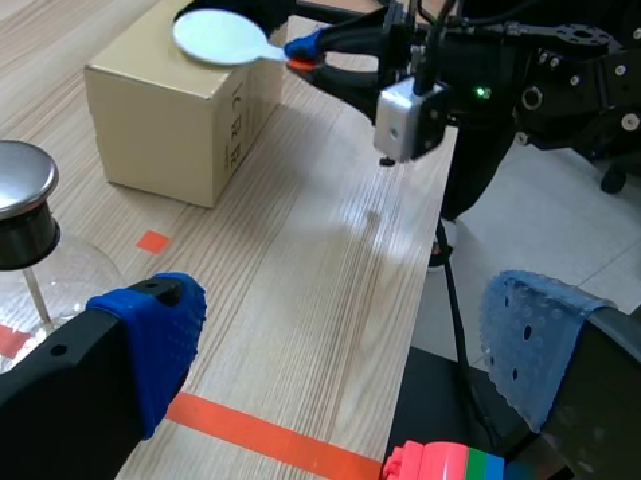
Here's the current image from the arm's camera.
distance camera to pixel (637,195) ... 183.4 cm.
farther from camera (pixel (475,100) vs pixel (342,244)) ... Pixel (342,244).
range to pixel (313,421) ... 31.6 cm.
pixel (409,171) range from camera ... 49.8 cm.
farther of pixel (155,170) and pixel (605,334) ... Pixel (155,170).
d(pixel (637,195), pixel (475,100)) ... 176.0 cm.
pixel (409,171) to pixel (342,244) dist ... 12.0 cm.
